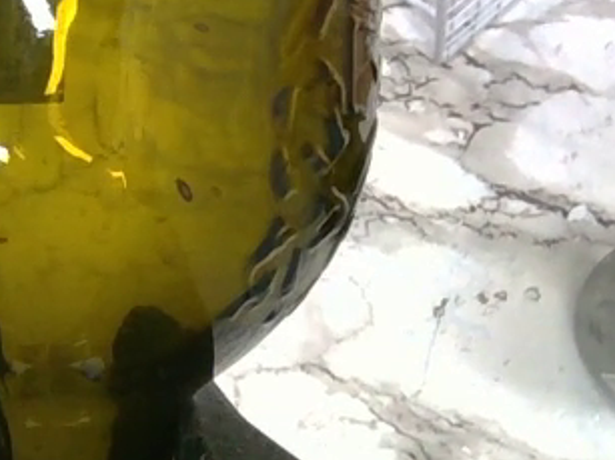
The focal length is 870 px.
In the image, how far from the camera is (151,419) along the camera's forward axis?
9.6cm

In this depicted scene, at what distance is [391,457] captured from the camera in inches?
14.93

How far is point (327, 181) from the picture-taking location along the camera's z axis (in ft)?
0.297

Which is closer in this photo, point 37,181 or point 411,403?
point 37,181

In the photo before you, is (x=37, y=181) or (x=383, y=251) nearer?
(x=37, y=181)

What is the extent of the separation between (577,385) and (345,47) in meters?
0.315

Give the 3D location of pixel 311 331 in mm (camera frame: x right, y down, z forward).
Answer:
(0, 44, 388)

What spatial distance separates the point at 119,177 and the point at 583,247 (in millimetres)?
331

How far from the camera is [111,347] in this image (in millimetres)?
84

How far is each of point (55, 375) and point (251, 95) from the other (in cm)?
3.4

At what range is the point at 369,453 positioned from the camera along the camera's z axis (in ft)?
1.247

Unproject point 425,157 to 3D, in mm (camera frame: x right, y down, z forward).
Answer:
(47, -31, 393)

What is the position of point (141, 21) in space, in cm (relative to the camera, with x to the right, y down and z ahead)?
(-1.4, -1.8, 7.3)

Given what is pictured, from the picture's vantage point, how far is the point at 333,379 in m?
0.385

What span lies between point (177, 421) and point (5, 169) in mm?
45

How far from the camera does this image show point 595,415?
1.226 feet

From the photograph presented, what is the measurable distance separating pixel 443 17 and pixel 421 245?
0.098m

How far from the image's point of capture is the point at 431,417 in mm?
380

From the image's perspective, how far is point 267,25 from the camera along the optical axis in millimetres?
79

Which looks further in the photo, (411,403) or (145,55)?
(411,403)

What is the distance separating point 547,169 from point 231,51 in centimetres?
32.6
